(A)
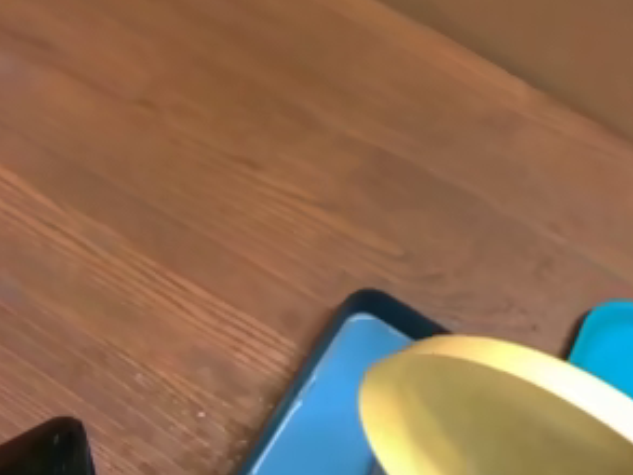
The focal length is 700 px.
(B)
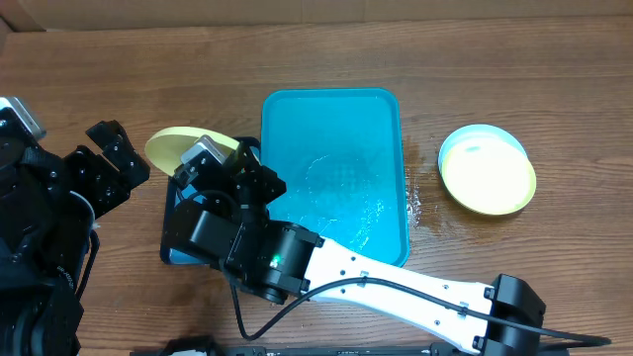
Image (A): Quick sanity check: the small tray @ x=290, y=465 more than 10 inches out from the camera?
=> Yes
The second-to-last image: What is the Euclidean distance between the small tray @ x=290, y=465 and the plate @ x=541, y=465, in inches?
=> 10.1 inches
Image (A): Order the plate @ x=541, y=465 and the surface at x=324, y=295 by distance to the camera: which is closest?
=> The plate @ x=541, y=465
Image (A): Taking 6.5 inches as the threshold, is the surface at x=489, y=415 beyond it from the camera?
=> Yes
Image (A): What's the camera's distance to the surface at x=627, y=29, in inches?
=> 24.2 inches
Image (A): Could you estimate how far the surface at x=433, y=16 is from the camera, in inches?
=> 29.1 inches
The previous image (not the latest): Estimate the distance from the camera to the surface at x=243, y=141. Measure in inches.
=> 25.4 inches
